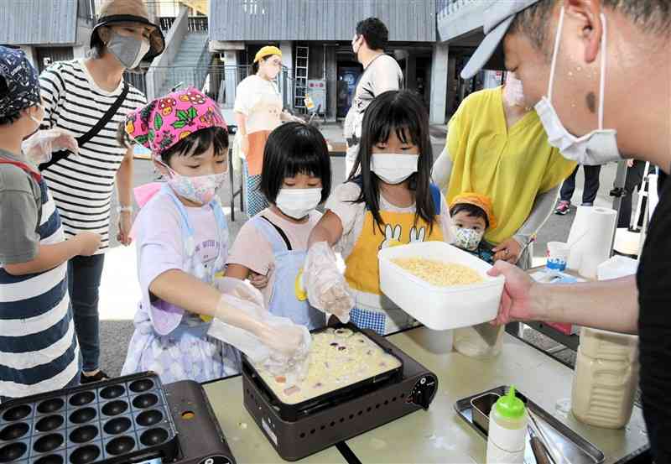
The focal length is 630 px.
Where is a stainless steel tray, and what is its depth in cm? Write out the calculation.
Position in the image: (548, 426)
Edge pixels: (460, 399), (604, 458)
Apparent size = √((604 − 460)² + (458 − 399)²) = 156 px
Physical size ≈ 26.3 cm
Depth = focal length × physical size ÷ apparent size = 630 × 26.3 ÷ 156 = 106.2 cm
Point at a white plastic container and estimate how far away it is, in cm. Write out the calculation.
Position in the image: (439, 297)
Edge pixels: (381, 267), (496, 307)
Apparent size = √((496 − 381)² + (307 − 267)²) = 122 px
Physical size ≈ 22.4 cm
Depth = focal length × physical size ÷ apparent size = 630 × 22.4 ÷ 122 = 115.7 cm
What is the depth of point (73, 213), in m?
1.773
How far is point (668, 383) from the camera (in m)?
0.714
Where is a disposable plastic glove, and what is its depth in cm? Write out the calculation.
Position in the image: (257, 328)
Edge pixels: (214, 283), (303, 365)
Apparent size = √((303 − 214)² + (365 − 283)²) = 121 px
Physical size ≈ 19.9 cm
Depth = focal length × physical size ÷ apparent size = 630 × 19.9 ÷ 121 = 103.6 cm
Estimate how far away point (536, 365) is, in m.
1.304
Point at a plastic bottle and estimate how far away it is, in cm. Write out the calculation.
Position in the image: (605, 378)
Edge pixels: (600, 426), (608, 331)
Apparent size = √((608 − 600)² + (426 − 331)²) = 95 px
Physical size ≈ 16.7 cm
Depth = focal length × physical size ÷ apparent size = 630 × 16.7 ÷ 95 = 110.7 cm
